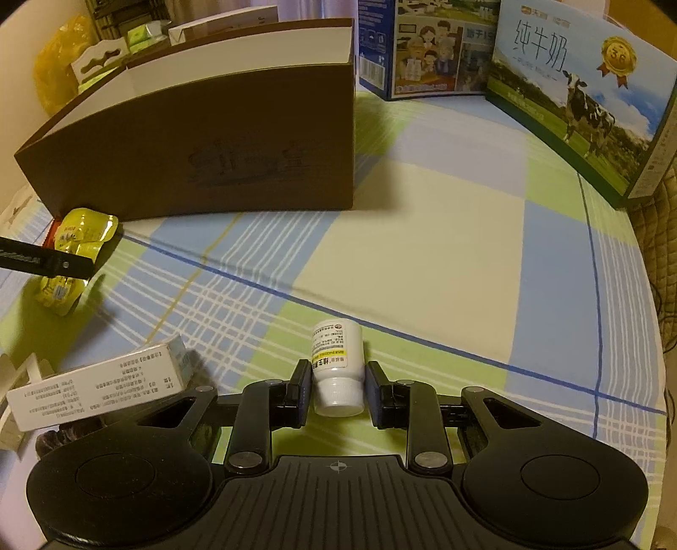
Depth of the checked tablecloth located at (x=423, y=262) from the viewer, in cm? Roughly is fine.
21 cm, roughly.

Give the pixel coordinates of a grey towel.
I don't see a grey towel.

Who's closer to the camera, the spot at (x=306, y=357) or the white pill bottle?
Going with the white pill bottle.

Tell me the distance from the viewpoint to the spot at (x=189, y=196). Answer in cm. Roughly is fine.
The camera is 23 cm from the spot at (x=189, y=196).

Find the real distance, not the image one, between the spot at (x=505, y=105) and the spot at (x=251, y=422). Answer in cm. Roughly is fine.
Somewhere around 50 cm.

